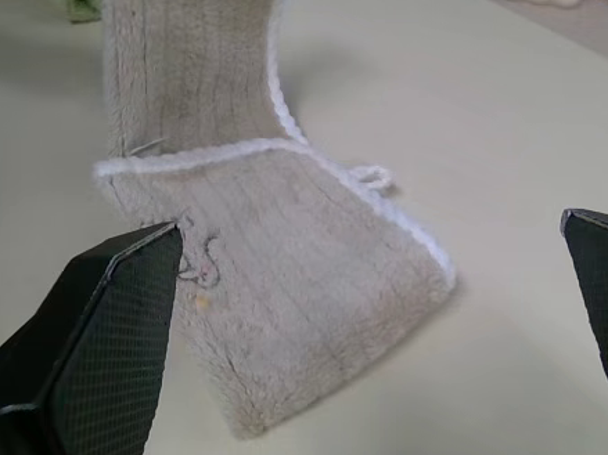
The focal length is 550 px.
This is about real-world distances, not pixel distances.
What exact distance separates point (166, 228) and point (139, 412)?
3.2 centimetres

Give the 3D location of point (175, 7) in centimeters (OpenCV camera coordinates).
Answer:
(-6.6, -11.3, 27.7)

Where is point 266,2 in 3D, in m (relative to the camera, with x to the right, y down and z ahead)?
(-0.021, -0.127, 0.302)

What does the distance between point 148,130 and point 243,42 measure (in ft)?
0.25

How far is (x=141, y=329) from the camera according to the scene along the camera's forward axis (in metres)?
0.08

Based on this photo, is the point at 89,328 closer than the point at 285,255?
Yes

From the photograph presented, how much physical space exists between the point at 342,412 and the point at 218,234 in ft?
0.37

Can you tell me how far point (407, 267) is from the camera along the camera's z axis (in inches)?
10.98

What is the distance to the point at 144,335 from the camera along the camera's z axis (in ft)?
0.27

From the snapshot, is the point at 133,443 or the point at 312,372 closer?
the point at 133,443

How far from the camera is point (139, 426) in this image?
0.08 m

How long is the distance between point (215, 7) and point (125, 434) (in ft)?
0.86

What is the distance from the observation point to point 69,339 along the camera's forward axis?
0.06m

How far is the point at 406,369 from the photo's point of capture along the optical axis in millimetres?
238

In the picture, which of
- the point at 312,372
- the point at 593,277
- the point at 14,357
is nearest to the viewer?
the point at 14,357

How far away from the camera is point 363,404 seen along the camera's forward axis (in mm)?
227

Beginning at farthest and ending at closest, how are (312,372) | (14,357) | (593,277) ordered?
(312,372), (593,277), (14,357)

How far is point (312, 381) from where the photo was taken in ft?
0.76

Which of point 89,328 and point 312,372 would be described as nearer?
point 89,328

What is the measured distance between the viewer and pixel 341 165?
34.1 centimetres

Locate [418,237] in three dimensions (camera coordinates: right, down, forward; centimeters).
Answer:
(6.2, 0.5, 29.6)

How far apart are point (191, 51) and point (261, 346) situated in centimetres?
16.6

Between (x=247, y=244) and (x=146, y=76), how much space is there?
10.6 cm
